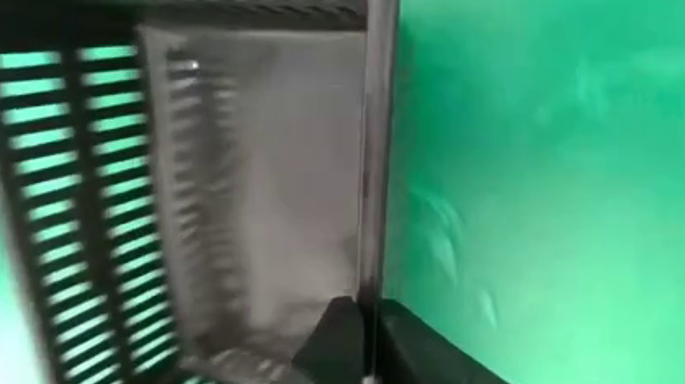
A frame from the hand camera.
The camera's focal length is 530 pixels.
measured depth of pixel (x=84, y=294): 0.155 metres
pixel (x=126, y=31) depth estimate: 0.164 metres
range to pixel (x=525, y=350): 0.175 metres
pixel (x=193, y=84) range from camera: 0.176 metres
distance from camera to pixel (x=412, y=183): 0.169 metres
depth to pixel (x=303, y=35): 0.162 metres
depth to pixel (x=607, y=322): 0.165 metres
